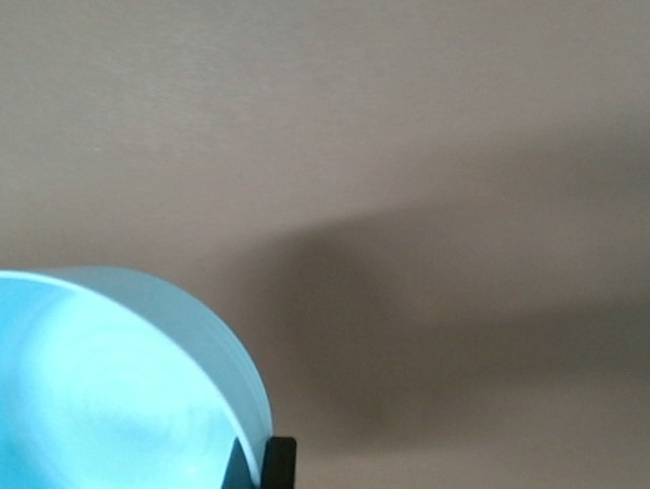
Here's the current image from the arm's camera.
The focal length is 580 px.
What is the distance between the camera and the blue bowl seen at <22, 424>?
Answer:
18.5 cm
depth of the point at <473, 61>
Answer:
24.4 cm
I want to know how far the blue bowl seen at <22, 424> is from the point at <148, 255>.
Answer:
12.1 cm
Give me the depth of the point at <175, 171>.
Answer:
28.0 cm
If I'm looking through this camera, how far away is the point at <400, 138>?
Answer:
25.6 cm
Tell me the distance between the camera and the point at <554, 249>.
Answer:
25.5 cm
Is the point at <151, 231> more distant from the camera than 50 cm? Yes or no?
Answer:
no
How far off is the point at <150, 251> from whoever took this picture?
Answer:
29.2 cm
